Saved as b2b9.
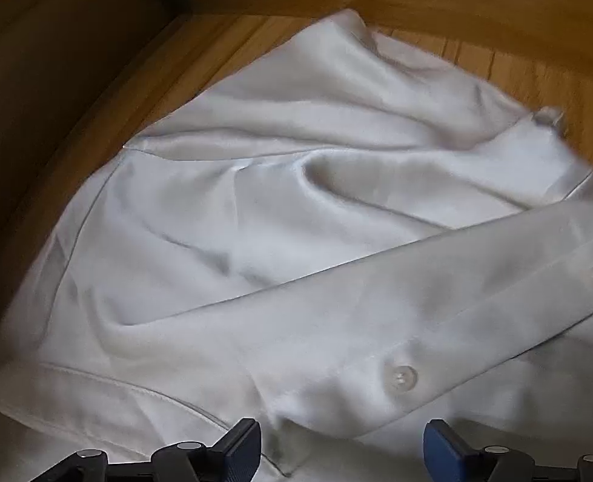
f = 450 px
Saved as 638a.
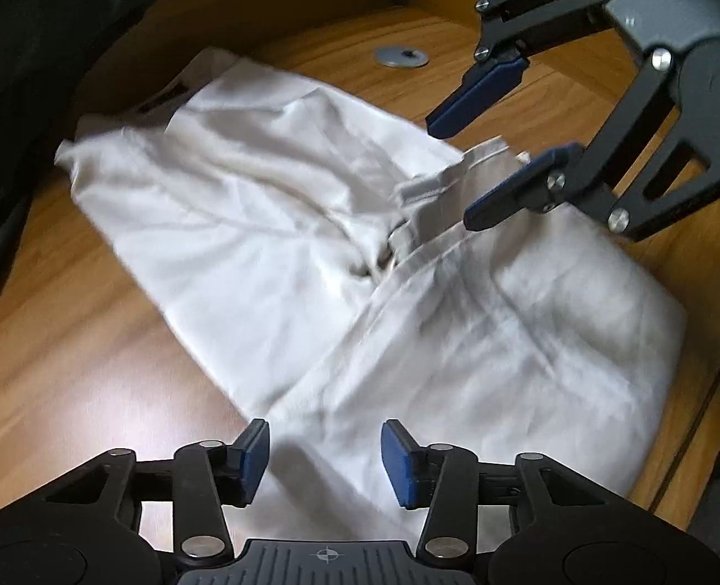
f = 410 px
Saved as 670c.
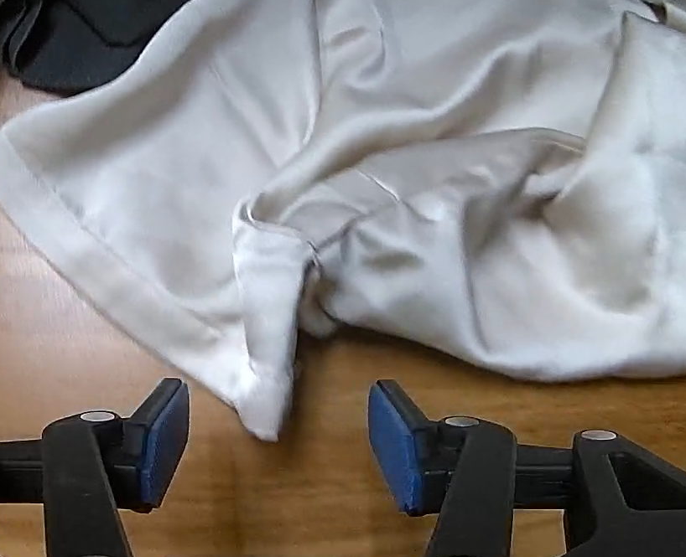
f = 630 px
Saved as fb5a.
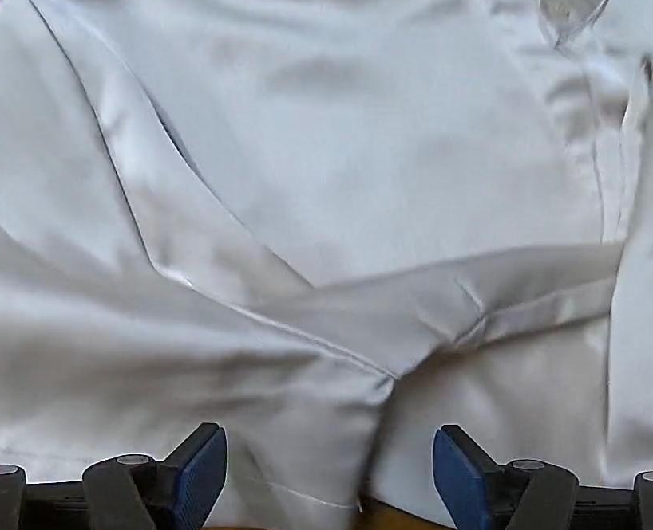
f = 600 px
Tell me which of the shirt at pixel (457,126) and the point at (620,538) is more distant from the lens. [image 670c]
Depth comparison of the shirt at pixel (457,126) and the point at (620,538): the farther is the shirt at pixel (457,126).
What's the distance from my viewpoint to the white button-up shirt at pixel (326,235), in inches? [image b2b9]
Seen from the camera, the white button-up shirt at pixel (326,235) lies at a depth of 8 inches.
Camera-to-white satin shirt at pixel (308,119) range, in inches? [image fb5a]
The estimated depth of the white satin shirt at pixel (308,119) from the camera is 8 inches.
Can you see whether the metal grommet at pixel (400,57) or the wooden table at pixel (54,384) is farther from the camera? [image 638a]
Of the metal grommet at pixel (400,57) and the wooden table at pixel (54,384), the one farther from the camera is the metal grommet.
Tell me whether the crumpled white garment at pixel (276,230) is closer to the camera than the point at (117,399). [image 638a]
No
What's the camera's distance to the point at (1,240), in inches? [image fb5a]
Looking through the camera, the point at (1,240) is about 7 inches away.
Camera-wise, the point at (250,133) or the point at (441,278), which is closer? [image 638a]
Of the two, the point at (250,133) and the point at (441,278), the one nearest the camera is the point at (441,278).
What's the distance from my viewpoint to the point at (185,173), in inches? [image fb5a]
The range from the camera to the point at (185,173) is 7 inches.
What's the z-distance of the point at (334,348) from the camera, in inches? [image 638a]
The distance from the camera to the point at (334,348) is 8 inches.
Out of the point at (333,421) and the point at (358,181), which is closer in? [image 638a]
Looking at the point at (333,421) and the point at (358,181), what sits nearer the lens is the point at (333,421).
